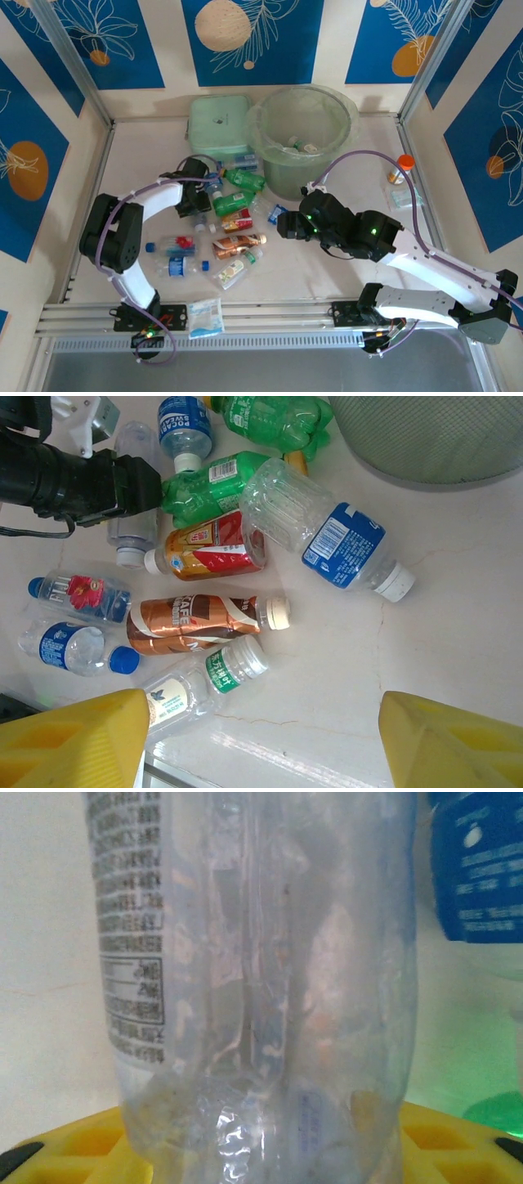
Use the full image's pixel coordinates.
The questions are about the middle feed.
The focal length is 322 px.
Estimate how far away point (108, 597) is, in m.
0.371
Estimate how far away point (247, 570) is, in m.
0.330
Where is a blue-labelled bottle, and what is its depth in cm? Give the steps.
Location: (185, 420)
Edge pixels: (158, 435), (211, 432)
Size in the image = √((211 − 158)² + (435 − 432)²) = 53 px
Actual size ≈ 6.1 cm
Depth = focal length × actual size / size in the image = 322 × 6.1 / 53 = 37.1 cm
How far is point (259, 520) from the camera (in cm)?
27.8
